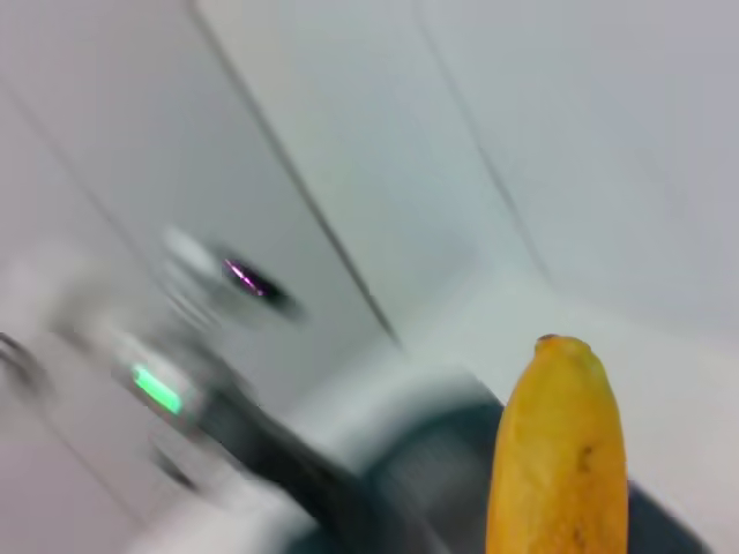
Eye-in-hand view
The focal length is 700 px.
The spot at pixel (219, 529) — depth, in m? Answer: 0.768 m.
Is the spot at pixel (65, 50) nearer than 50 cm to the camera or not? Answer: Nope.
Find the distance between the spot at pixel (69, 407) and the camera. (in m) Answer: 1.527 m.
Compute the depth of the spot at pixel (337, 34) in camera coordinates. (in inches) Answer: 33.1 in.
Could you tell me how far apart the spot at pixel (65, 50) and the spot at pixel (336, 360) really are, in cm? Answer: 86.7 cm.
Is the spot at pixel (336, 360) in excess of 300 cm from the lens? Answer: Nope.
